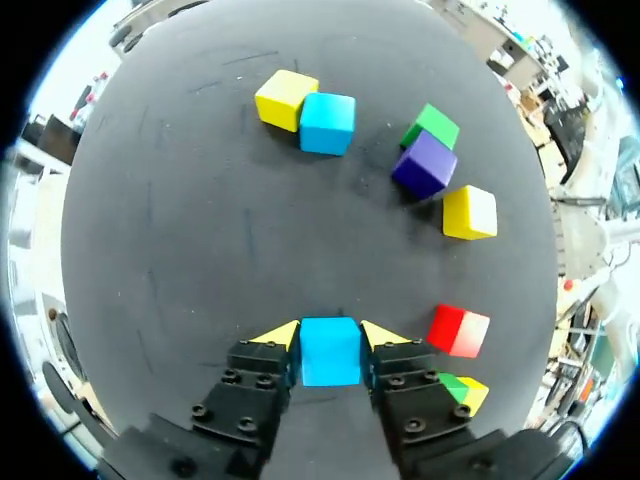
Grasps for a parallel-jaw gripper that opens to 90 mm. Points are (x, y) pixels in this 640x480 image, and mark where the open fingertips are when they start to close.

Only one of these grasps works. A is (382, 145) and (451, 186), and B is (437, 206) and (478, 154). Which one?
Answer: A

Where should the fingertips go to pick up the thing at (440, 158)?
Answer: [[375, 126], [462, 178]]

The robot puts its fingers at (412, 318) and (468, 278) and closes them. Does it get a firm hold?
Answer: No

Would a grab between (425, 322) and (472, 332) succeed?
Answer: Yes

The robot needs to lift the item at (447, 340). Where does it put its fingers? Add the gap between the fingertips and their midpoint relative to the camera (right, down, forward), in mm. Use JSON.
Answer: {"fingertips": [[414, 351], [481, 309]], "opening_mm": 69, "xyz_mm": [91, 63, 128]}

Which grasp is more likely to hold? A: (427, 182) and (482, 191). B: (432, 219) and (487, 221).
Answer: B

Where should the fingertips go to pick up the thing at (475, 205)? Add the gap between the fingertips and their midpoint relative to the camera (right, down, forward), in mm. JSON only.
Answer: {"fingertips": [[458, 264], [463, 175]], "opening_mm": 72, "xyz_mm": [101, -21, 136]}

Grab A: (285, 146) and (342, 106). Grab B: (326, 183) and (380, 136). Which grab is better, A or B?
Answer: A

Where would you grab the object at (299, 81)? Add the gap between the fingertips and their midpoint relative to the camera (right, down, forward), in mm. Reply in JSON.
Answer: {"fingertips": [[249, 110], [365, 140]], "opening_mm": 89, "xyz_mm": [-17, -86, 128]}

